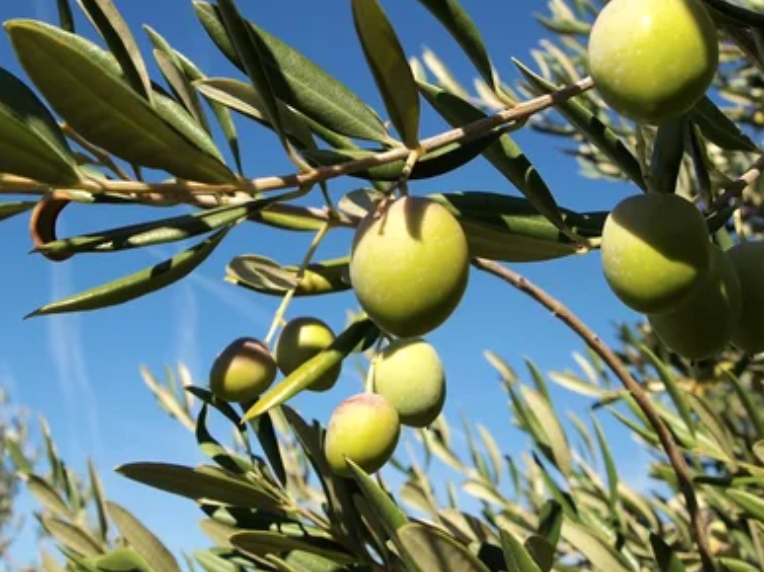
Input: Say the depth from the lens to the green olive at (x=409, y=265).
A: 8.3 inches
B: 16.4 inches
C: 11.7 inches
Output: C
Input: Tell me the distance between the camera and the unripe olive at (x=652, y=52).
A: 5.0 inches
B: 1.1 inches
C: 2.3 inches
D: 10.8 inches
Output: D
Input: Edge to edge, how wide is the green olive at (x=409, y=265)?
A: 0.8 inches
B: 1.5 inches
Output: A
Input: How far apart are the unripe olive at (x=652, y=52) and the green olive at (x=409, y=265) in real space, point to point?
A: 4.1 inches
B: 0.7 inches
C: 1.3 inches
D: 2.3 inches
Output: D
